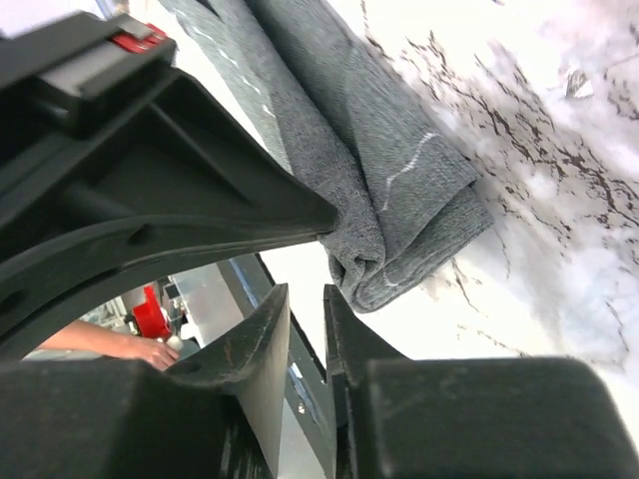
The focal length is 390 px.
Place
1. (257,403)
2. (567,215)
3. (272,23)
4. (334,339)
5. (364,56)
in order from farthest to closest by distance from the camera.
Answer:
(272,23) > (364,56) > (567,215) > (334,339) > (257,403)

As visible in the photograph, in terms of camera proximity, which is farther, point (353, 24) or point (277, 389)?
point (353, 24)

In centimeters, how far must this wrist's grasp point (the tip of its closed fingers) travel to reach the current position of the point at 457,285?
6.9

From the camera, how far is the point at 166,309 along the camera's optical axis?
96.1 centimetres

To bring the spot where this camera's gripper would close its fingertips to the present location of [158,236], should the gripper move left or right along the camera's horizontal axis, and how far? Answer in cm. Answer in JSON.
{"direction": "left", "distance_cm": 4.0}

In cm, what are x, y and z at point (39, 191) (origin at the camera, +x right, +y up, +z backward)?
(-6.3, 1.1, -8.7)

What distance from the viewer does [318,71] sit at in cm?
18.1

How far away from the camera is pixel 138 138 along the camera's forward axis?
0.12 m

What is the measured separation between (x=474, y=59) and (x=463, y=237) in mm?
61

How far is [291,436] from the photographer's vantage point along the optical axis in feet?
1.61

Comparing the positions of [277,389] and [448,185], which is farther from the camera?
[448,185]

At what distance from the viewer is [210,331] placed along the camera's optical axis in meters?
0.71

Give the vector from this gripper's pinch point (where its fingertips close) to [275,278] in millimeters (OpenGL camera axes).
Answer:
(-36, -14, -204)

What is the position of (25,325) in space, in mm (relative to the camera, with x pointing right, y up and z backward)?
(-71, -20, -93)

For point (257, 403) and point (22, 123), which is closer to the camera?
point (257, 403)

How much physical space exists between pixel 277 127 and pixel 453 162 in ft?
0.27

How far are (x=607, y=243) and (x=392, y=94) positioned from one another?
0.298ft

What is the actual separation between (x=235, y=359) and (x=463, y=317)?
125 millimetres

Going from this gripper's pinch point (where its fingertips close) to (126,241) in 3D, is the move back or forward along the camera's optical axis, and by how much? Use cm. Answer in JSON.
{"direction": "back", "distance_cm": 4.8}

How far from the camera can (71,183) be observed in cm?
9.7

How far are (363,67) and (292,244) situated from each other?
0.08m

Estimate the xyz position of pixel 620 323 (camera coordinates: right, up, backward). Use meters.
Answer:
(0.092, -0.025, -0.119)

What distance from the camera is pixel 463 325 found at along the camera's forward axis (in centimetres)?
17.6

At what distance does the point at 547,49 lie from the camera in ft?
0.36

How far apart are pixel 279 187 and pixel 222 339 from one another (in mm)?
74

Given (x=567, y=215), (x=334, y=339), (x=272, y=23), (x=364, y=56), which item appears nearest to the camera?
(x=334, y=339)

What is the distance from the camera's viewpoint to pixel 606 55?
0.10 metres
